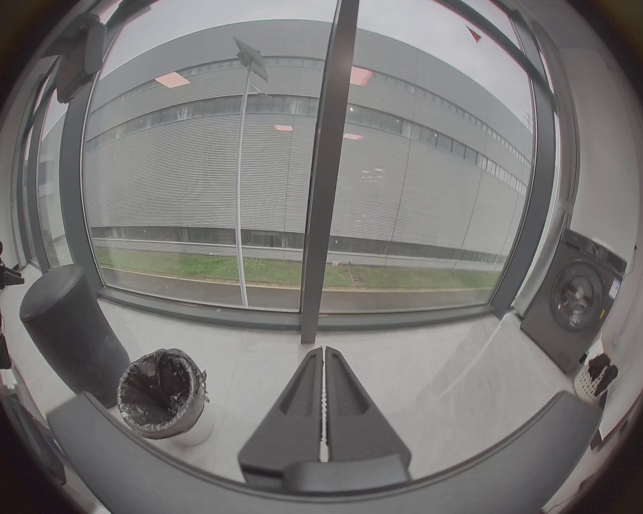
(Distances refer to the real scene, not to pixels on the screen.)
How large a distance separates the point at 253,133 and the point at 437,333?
1310 millimetres

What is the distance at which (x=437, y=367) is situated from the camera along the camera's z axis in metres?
0.620

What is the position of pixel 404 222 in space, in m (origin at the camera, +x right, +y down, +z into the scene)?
(0.371, -0.158, 0.718)

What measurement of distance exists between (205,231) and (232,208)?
0.565 feet

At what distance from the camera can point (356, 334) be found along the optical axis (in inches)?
31.64

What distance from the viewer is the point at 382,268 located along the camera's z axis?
801 millimetres

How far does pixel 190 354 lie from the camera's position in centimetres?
56.8

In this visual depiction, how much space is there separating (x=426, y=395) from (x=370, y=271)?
23.26 inches

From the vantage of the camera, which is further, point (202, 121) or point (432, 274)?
point (432, 274)

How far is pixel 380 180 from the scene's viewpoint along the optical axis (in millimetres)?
641

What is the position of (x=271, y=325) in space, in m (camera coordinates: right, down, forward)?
(-0.235, 0.318, 0.766)

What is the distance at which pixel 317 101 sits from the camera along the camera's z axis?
20.01 inches

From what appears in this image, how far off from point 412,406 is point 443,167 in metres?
0.994

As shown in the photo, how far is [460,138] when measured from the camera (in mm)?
568

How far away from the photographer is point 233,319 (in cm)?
75.4

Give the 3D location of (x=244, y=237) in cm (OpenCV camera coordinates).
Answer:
(-32.4, -8.6, 70.0)

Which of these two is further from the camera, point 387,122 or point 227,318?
point 227,318

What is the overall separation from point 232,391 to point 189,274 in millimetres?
587

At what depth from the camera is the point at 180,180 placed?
0.579 meters

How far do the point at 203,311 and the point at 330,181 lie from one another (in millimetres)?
850
